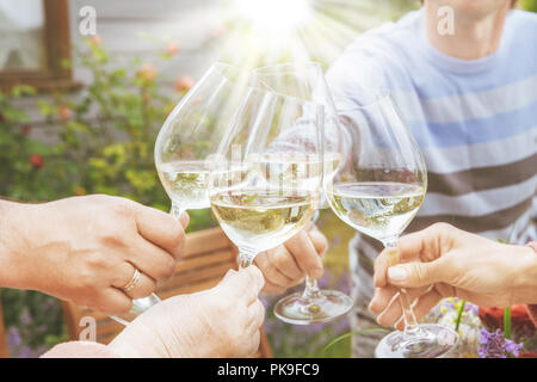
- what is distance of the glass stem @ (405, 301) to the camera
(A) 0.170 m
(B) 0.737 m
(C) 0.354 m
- B
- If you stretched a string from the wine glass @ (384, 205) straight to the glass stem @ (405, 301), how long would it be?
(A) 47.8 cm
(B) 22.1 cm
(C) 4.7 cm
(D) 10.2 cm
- D
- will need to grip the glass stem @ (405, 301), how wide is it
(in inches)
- 0.3 in
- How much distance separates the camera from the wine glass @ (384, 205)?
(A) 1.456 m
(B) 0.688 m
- B
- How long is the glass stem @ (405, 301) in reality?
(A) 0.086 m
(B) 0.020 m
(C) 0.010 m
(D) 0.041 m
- A
